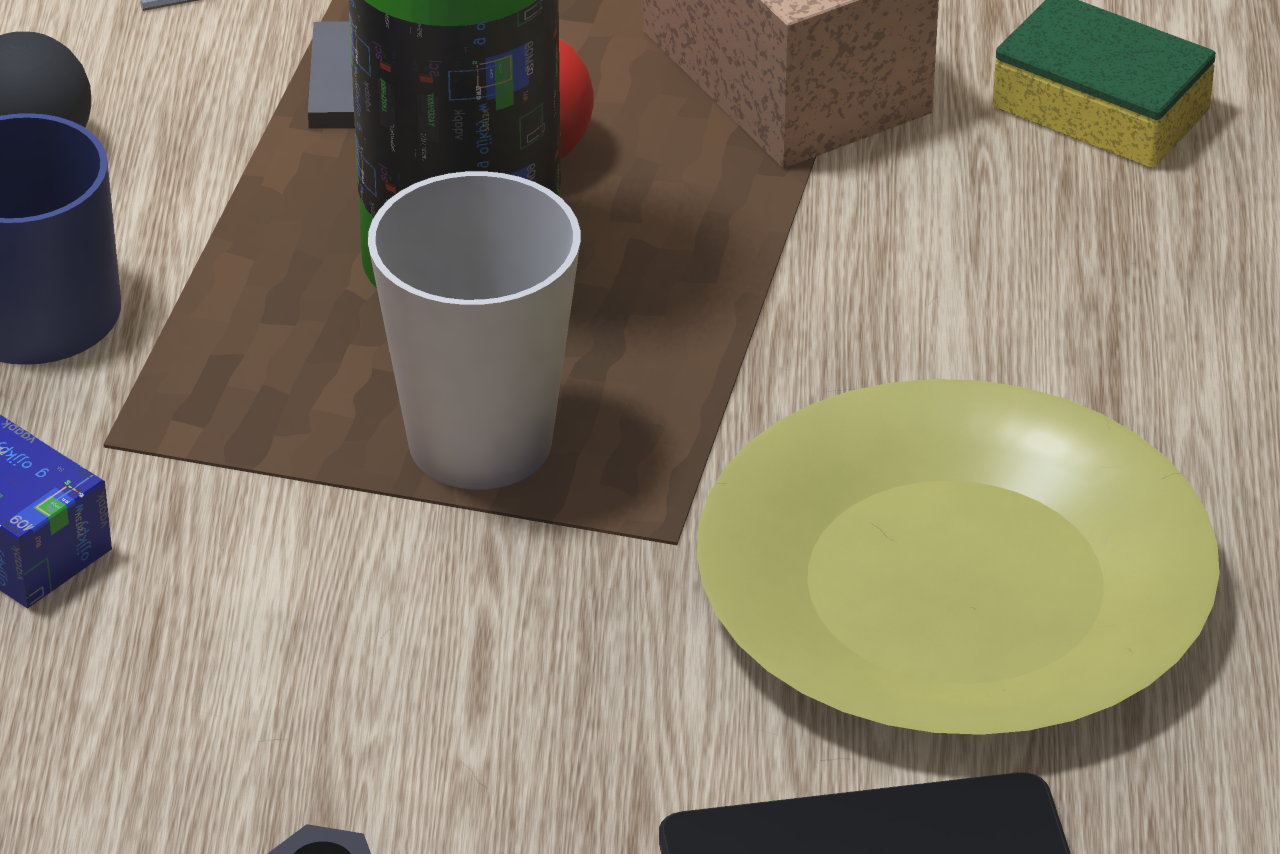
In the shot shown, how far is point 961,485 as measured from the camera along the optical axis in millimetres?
1828

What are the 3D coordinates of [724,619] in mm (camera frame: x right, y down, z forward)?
(33, 76, 1743)

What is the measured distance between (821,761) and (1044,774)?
86 mm

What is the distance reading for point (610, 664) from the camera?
175.4cm

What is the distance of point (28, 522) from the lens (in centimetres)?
175.8

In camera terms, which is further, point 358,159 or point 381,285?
point 358,159

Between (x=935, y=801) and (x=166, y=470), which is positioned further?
(x=166, y=470)

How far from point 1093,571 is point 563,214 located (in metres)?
0.259

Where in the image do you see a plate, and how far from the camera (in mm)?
[958, 556], 1795 mm

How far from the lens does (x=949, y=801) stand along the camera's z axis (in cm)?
168.6

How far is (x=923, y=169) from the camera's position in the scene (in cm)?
199.3

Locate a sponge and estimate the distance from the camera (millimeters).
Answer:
(1104, 79), 1988 millimeters

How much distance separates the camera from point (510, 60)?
1831mm

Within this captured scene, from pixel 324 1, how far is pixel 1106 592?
20.88 inches

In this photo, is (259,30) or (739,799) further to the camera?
(259,30)

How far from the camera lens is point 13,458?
1.787 m

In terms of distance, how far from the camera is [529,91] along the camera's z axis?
1.849m

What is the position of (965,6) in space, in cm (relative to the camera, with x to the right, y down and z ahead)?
(15.4, -19.8, 208.7)

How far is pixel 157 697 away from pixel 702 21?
17.83 inches
